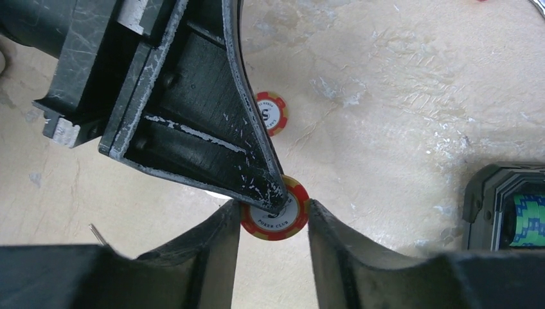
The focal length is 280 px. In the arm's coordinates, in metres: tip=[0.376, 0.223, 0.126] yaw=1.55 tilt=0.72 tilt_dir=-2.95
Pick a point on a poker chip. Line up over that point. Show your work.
Poker chip: at (269, 226)
Spot straight below the gripper: (297, 173)
Gap right in the image ≈ -0.003 m
Gap up in the image ≈ -0.011 m
Image right, in the arm's axes = (cos(yaw), sin(yaw)) = (cos(1.55), sin(1.55)) = (0.021, 1.000)
Image up, in the arm's axes = (-sin(yaw), cos(yaw)) = (-1.000, 0.021)
Move = gap right × image right + gap up × image up = -0.003 × (0.021, 1.000) + (-0.011) × (-1.000, 0.021) = (0.011, -0.003) m
New position = tip + move = (0.376, 0.223) + (0.011, -0.003) = (0.387, 0.220) m
Length of the move = √(0.011² + (-0.003)²) = 0.011 m
Lined up before moving (within 0.02 m)? 0.011 < 0.02, so yes
